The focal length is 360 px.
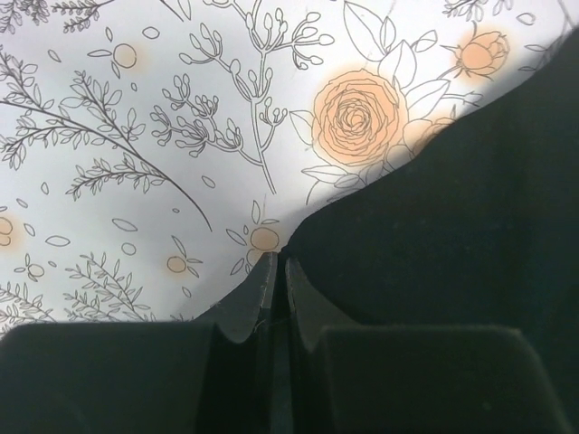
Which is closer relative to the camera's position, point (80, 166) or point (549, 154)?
point (549, 154)

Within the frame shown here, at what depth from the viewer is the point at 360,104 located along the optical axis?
5.72 inches

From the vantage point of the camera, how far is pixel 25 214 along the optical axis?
155 mm

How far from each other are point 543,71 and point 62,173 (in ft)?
0.66

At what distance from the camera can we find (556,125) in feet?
0.42

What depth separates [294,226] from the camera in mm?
159

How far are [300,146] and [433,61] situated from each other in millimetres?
63

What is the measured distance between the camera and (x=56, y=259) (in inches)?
6.32

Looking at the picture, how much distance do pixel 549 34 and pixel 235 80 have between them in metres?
0.13

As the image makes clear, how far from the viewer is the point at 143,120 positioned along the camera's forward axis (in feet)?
0.48

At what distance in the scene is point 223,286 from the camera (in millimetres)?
166

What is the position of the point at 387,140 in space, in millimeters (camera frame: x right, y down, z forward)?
(44, -34, 150)

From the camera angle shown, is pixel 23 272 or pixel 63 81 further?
pixel 23 272

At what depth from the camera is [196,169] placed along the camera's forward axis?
0.15 meters

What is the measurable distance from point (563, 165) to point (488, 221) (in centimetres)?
3.2

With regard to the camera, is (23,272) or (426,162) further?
(23,272)

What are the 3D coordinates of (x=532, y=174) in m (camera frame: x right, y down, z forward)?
(0.094, -0.017, 0.132)

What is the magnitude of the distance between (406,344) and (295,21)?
137 millimetres

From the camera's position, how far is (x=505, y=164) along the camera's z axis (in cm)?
13.4

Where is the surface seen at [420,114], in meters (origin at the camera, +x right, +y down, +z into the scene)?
(0.057, -0.044, 0.147)

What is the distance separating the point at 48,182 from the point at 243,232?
8.7cm
